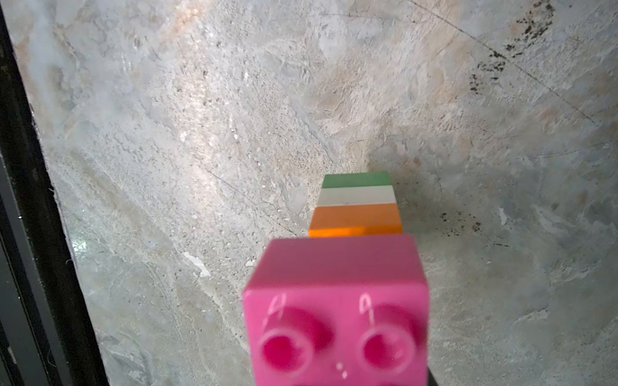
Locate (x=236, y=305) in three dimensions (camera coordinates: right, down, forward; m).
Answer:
(-0.050, 0.076, 0.248)

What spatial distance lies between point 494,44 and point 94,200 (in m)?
0.258

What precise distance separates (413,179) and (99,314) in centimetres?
24.3

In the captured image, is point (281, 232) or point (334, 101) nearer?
point (334, 101)

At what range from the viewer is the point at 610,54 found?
162mm

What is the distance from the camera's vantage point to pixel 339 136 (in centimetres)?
19.7

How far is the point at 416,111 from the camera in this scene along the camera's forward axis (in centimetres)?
18.7

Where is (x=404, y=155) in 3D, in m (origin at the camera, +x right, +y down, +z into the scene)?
(0.059, -0.021, 0.196)

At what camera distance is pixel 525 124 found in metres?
0.180

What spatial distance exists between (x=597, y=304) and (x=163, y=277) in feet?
1.007

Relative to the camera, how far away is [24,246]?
24.6 cm

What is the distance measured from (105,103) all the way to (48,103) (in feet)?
0.109

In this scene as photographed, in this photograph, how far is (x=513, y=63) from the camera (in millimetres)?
171

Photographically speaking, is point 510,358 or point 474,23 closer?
point 474,23

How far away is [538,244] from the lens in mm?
204

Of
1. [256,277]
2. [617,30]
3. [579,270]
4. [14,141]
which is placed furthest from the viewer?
[14,141]

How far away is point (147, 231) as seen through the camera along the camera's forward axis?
0.774ft

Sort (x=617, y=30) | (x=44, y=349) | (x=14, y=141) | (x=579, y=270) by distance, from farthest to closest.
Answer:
(x=44, y=349)
(x=14, y=141)
(x=579, y=270)
(x=617, y=30)

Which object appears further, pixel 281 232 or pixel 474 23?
pixel 281 232

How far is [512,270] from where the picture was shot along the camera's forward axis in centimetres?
21.2

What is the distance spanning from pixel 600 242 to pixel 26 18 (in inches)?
14.30

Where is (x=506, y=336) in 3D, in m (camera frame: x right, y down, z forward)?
(0.146, 0.099, 0.230)

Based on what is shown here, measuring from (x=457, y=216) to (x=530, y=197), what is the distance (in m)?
0.046
